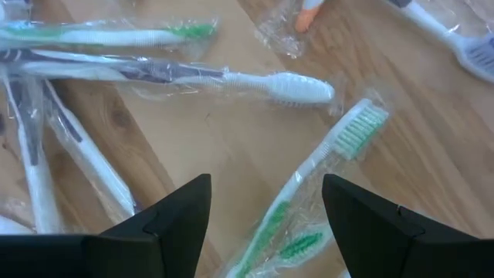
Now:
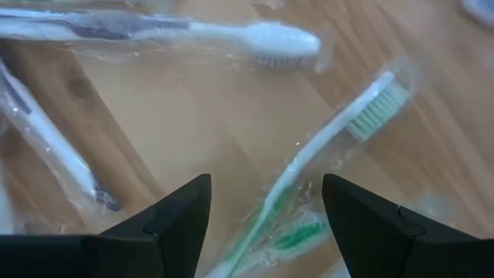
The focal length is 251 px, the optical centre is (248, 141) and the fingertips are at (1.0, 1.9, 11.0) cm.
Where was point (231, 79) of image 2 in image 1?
[254, 117]
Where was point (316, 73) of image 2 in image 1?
[330, 116]
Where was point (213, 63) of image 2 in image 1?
[239, 104]
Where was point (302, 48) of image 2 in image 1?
[318, 96]
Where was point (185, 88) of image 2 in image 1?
[213, 122]
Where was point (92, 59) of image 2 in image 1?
[134, 95]
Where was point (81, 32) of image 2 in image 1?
[129, 76]
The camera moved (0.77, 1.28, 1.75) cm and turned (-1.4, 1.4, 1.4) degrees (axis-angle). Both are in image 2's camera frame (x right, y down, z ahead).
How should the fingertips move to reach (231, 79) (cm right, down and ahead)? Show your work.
Match in image 1: (254, 117)
Lens distortion: small
Corrected for the turn = (254, 117) rotated by (1.4, -1.4, -1.4) degrees = (247, 111)
Disparity in y = 111 - 79 = 32 px
Pixels from centre = 111 - 141 = -30 px
Depth = (focal length * move down - pixels from centre * move ahead) / disparity = (251 * 1.28 - (-30) * 1.75) / 32 = (321.28 - (-52.5)) / 32 = 373.78 / 32 = 11.7 cm
Right of the camera = (x - centre x) * depth / focal length = (231 - 248) * 11.7 / 251 = -0.8 cm
Down from the camera = (y - centre y) * depth / focal length = (79 - 141) * 11.7 / 251 = -2.9 cm
From the fingertips = (right, down, depth) - fingertips = (-0.8, -2.9, 11.7) - (1.0, 1.9, 11.0) = (-1.8, -4.8, 0.7) cm
Between the fingers? no
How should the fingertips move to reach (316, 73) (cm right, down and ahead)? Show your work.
Match in image 1: (330, 116)
Lens distortion: small
Corrected for the turn = (330, 116) rotated by (1.4, -1.4, -1.4) degrees = (323, 108)
Disparity in y = 108 - 73 = 35 px
Pixels from centre = 108 - 141 = -33 px
Depth = (focal length * move down - pixels from centre * move ahead) / disparity = (251 * 1.28 - (-33) * 1.75) / 35 = (321.28 - (-57.75)) / 35 = 379.03 / 35 = 10.8 cm
Right of the camera = (x - centre x) * depth / focal length = (316 - 248) * 10.8 / 251 = 2.9 cm
Down from the camera = (y - centre y) * depth / focal length = (73 - 141) * 10.8 / 251 = -2.9 cm
From the fingertips = (right, down, depth) - fingertips = (2.9, -2.9, 10.8) - (1.0, 1.9, 11.0) = (1.9, -4.8, -0.2) cm
Between the fingers? no
